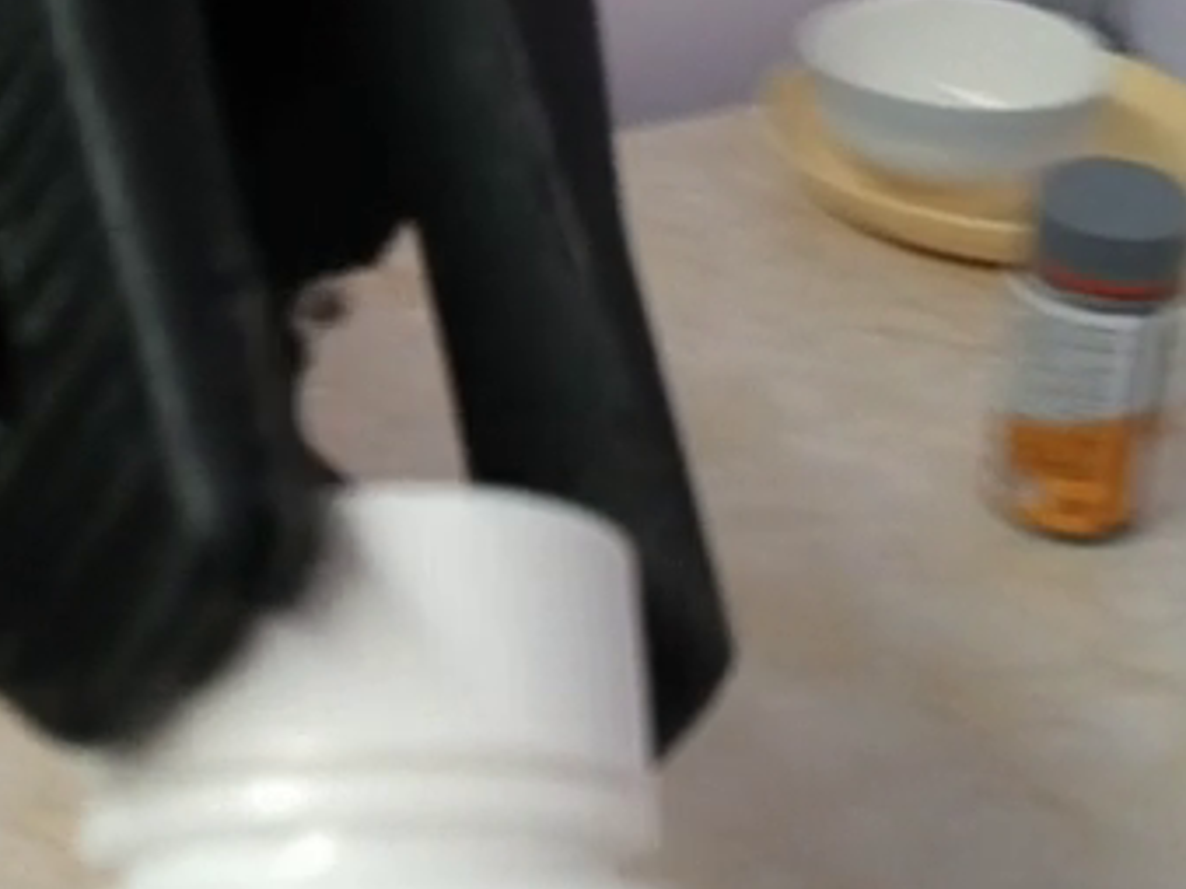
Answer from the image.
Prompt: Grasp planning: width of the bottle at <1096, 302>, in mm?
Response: about 45mm

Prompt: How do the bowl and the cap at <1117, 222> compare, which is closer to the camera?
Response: the cap

